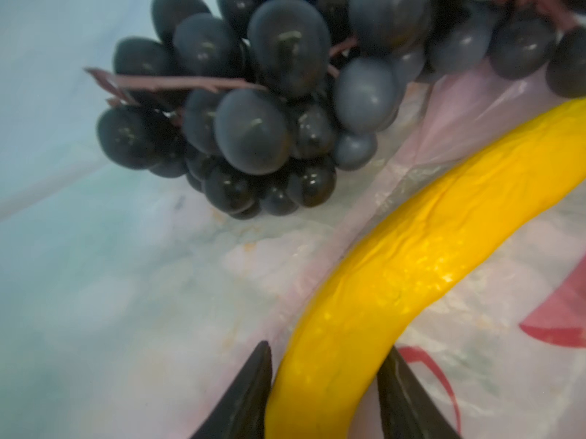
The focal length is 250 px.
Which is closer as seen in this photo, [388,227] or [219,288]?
[388,227]

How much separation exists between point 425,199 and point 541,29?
0.06m

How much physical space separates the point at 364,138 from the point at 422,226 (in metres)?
0.03

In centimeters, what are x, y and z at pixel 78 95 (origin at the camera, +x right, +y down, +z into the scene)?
(-12.4, -6.9, 16.0)

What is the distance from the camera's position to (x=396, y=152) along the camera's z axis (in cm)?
10.1

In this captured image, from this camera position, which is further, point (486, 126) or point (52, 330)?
point (52, 330)

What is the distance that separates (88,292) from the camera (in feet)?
0.46

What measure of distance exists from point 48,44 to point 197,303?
0.601 feet

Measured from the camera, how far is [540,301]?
0.263 ft

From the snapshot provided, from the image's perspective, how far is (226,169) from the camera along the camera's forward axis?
3.36 inches

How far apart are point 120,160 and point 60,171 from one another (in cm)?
10.2

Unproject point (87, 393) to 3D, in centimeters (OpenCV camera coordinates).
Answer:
(-9.7, 7.8, 13.3)

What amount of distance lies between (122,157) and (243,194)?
0.04 meters

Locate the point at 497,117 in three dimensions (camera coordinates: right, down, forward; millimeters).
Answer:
(84, -39, 90)

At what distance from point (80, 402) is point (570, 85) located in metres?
0.23

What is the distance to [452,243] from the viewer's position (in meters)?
0.07

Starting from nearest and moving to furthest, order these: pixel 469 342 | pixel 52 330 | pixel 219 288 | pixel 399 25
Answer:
pixel 399 25 < pixel 469 342 < pixel 219 288 < pixel 52 330

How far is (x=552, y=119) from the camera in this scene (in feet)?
0.22

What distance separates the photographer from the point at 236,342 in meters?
0.11

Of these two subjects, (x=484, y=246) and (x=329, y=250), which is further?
(x=329, y=250)

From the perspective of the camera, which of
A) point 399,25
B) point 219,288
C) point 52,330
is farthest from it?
point 52,330

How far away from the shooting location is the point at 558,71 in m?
0.07

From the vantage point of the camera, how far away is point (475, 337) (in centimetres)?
8.6
